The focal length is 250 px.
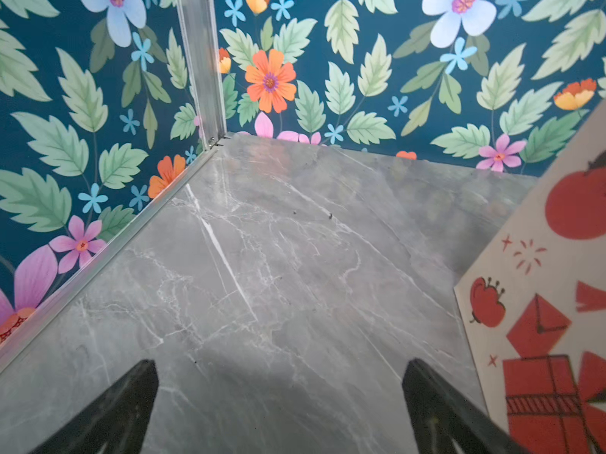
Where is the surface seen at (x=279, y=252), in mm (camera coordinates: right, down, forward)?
(-24, 24, 245)

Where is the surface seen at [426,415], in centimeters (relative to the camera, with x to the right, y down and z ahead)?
(4.0, 5.7, 8.5)

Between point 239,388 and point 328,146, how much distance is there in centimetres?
35.2

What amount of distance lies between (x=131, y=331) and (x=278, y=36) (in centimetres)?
40.0

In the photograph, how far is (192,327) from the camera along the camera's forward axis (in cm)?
18.3

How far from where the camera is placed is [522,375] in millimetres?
147

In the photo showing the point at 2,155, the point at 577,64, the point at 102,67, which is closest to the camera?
the point at 2,155

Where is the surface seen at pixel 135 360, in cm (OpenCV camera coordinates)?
(-11.5, 8.6, 16.3)

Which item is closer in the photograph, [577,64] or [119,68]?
[119,68]

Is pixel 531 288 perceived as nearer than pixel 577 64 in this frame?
Yes

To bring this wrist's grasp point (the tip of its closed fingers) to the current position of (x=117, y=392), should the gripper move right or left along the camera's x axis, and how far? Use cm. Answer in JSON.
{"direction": "left", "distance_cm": 4.7}

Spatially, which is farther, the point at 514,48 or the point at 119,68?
the point at 514,48

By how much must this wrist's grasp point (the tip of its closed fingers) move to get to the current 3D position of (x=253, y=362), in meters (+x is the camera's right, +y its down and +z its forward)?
(-0.026, 0.035, 0.077)

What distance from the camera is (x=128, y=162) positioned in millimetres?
299

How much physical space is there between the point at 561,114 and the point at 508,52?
0.371 ft

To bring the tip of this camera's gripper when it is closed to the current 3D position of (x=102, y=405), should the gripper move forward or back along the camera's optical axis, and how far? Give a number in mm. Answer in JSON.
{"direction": "back", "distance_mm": 26}

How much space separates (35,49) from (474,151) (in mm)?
542

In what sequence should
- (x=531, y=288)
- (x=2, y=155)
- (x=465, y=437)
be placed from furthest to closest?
1. (x=2, y=155)
2. (x=531, y=288)
3. (x=465, y=437)

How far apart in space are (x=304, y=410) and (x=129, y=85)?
0.358 meters

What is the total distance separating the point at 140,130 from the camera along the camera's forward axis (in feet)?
1.014

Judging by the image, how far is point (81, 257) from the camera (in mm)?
259

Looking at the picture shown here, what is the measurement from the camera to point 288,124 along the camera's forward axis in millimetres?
453

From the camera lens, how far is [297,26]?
36.5 centimetres

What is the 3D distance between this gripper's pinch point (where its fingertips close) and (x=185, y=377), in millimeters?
104

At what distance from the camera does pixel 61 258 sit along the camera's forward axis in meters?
0.240

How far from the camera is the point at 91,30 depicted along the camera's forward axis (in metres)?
0.236

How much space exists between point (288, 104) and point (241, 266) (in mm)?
308
